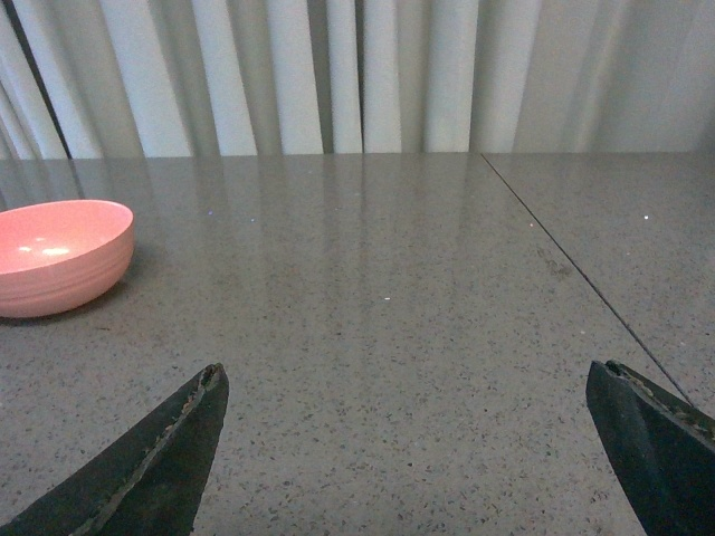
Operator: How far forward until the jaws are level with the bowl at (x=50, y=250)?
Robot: Roughly 27.0 cm.
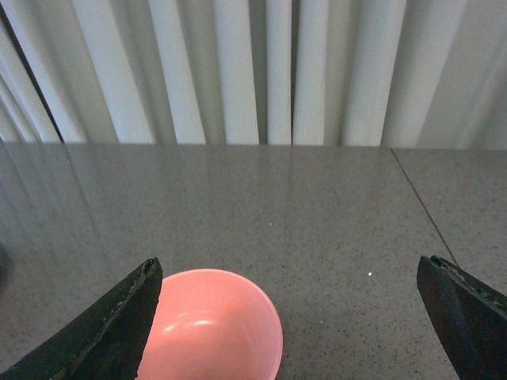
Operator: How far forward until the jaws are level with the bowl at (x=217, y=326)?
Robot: Roughly 12.3 cm.
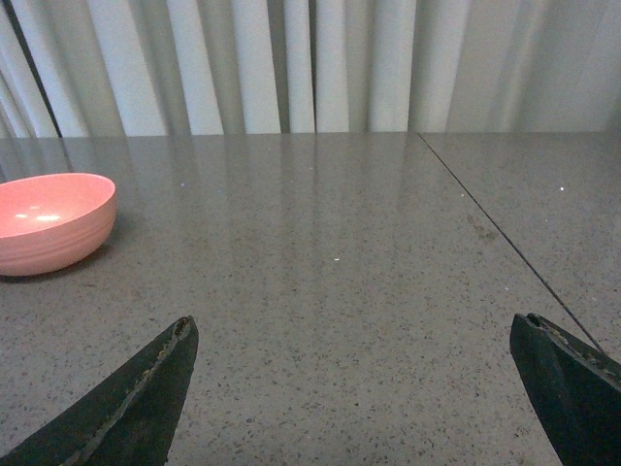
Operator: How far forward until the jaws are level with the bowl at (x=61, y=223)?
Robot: Roughly 18.4 cm.
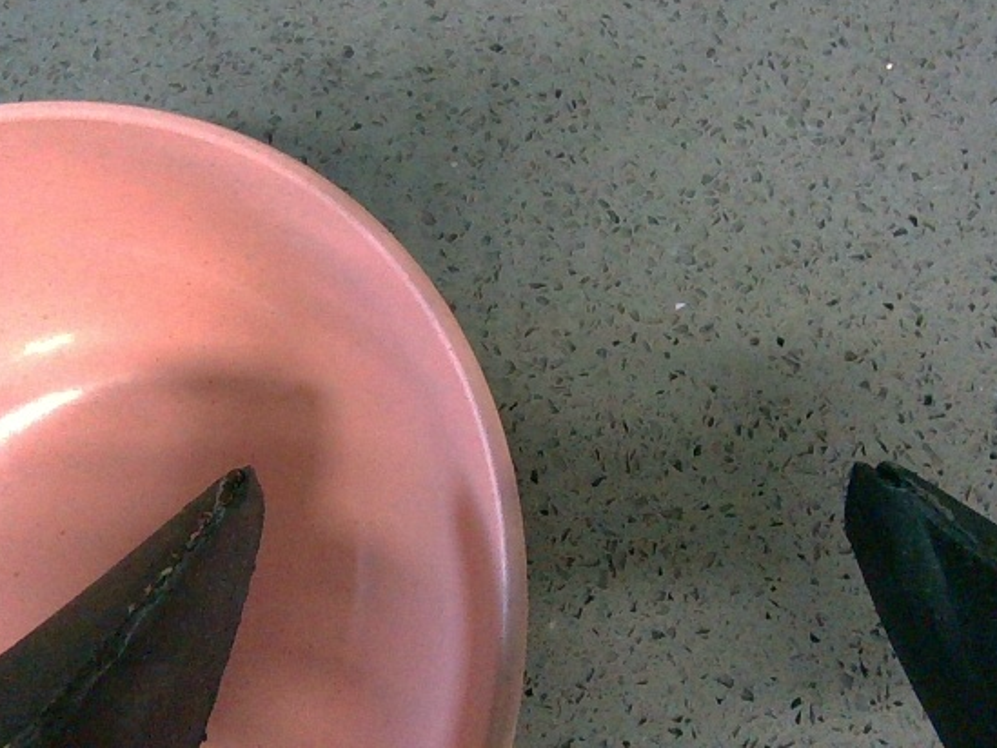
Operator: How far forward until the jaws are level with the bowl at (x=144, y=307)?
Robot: Roughly 4.4 cm.
